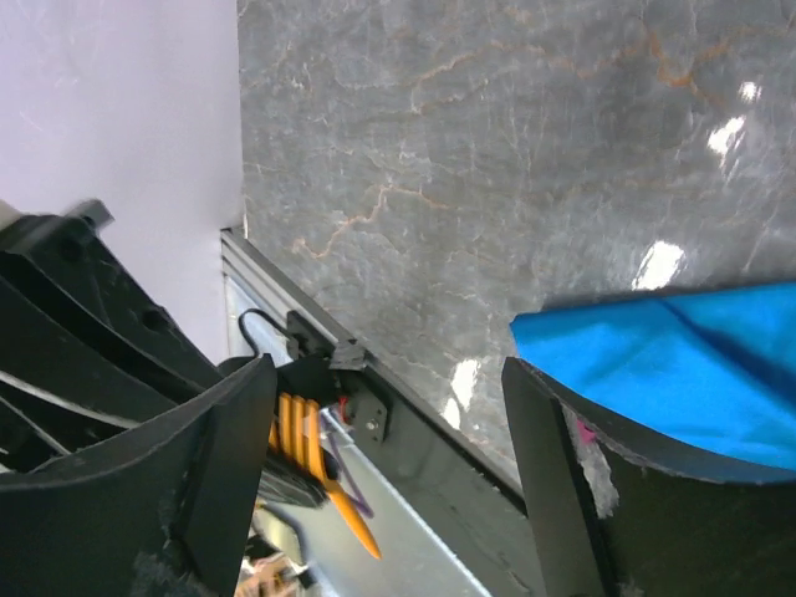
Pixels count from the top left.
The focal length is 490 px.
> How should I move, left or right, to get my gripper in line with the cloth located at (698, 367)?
right
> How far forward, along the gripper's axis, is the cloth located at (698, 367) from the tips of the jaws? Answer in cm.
4.2cm
